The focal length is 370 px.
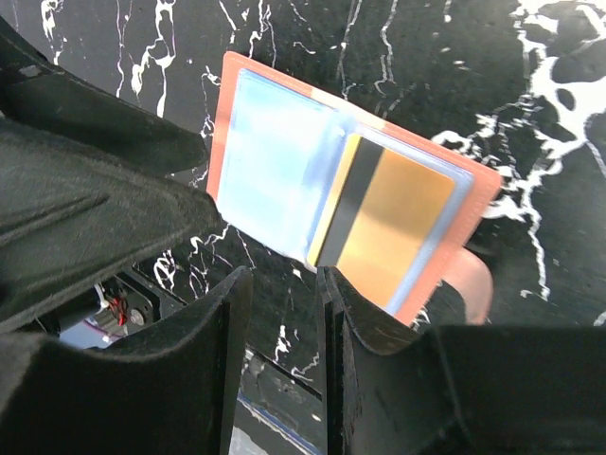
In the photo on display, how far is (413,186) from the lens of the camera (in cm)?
17.4

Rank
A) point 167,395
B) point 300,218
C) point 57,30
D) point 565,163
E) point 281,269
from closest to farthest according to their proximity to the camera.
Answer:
point 167,395, point 565,163, point 300,218, point 281,269, point 57,30

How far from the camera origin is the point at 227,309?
3.81 inches

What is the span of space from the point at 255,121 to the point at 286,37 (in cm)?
4.6

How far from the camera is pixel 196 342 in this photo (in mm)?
72

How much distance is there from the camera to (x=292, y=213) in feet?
0.72

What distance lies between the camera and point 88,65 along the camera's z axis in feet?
0.94

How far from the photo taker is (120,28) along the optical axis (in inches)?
9.91

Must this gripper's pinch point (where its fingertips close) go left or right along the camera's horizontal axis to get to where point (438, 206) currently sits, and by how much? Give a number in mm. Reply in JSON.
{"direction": "right", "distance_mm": 70}

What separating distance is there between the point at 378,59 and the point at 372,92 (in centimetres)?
1.5

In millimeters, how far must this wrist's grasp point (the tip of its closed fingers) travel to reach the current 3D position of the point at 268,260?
113

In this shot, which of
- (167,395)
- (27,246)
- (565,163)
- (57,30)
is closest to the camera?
(167,395)

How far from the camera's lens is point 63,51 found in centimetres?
29.6

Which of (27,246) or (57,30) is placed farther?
(57,30)

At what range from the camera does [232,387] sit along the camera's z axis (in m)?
0.10

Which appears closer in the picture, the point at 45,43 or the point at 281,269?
the point at 281,269

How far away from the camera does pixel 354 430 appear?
71mm

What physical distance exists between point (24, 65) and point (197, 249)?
0.567 ft

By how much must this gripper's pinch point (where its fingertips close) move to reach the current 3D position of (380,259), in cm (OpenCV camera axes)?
(4.9, -0.2, 5.0)

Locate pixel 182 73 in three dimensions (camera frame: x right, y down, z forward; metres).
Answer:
(-0.078, -0.101, 0.238)

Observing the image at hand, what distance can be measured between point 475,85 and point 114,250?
0.15m

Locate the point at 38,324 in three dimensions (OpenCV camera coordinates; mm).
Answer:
(-248, 87, 344)

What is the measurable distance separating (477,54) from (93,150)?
0.15 m

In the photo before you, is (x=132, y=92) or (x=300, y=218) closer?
(x=300, y=218)

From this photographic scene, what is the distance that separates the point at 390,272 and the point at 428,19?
0.12 metres

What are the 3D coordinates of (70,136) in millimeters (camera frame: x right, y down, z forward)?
(-106, -43, 167)

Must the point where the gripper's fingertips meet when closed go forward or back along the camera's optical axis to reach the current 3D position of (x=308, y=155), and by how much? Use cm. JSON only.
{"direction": "forward", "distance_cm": 4.9}
